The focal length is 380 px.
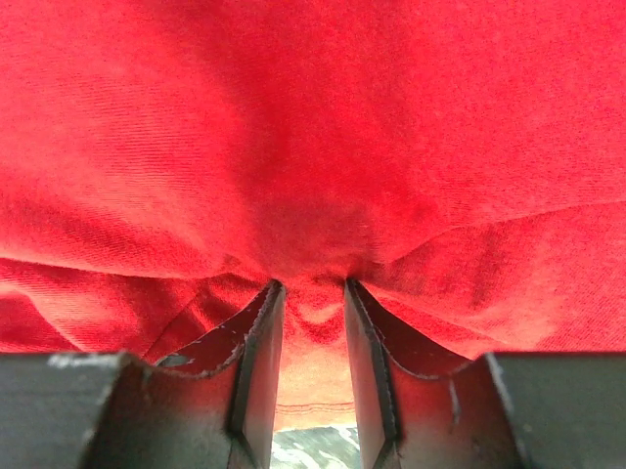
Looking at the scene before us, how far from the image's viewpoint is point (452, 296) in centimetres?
13.3

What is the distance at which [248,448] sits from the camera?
0.08 metres

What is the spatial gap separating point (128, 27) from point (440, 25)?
75 mm

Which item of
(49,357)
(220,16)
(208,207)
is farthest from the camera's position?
(208,207)

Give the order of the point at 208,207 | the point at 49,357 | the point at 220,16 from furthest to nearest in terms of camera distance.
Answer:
the point at 208,207 → the point at 220,16 → the point at 49,357

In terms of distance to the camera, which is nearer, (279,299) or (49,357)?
(49,357)

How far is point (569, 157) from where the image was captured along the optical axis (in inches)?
4.16

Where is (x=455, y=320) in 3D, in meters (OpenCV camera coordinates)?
(0.051, 0.030, 0.141)

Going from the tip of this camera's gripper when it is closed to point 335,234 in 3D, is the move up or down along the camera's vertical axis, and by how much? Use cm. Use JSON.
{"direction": "up", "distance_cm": 2.1}

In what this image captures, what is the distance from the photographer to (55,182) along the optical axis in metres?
0.12

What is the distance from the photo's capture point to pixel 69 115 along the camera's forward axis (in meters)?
0.10

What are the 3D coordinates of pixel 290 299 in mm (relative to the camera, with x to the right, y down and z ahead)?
(-10, 23, 145)

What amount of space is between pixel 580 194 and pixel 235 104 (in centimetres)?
10.2

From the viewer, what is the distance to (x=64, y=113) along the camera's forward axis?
0.341 feet

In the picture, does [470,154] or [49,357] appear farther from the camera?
[470,154]

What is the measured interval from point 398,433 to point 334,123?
0.08 m

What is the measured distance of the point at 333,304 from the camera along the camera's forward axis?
0.483 feet

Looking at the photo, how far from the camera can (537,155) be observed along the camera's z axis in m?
0.11

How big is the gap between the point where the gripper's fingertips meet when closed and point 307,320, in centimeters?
1.3

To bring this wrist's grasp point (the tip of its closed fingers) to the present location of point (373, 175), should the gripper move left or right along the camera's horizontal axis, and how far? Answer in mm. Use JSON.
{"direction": "right", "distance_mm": 18}

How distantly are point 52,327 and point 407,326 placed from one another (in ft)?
0.46

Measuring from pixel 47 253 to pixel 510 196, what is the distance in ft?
0.48

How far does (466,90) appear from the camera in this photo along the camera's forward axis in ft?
0.33

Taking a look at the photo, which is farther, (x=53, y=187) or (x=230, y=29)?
(x=53, y=187)

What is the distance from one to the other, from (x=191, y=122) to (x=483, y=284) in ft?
0.35

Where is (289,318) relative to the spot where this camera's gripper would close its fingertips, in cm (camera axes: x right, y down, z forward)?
(-0.9, 1.1, 0.0)

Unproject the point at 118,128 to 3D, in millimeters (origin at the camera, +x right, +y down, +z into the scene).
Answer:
(-55, -30, 105)
